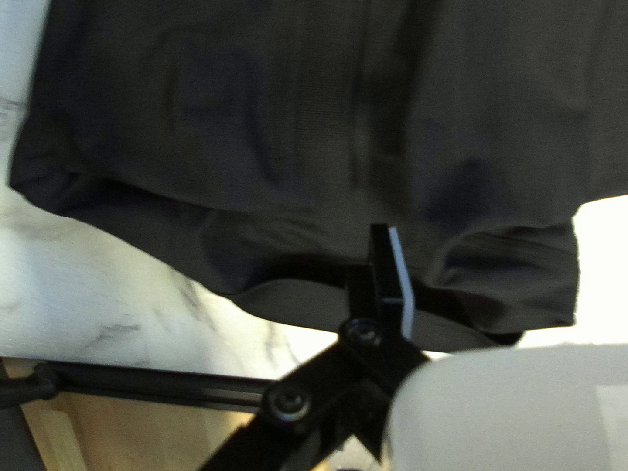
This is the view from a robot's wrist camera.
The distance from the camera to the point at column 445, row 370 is 2.9 inches.
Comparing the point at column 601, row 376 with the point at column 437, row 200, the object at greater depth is the point at column 437, row 200.
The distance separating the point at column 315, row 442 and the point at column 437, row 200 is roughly 6.0 inches.
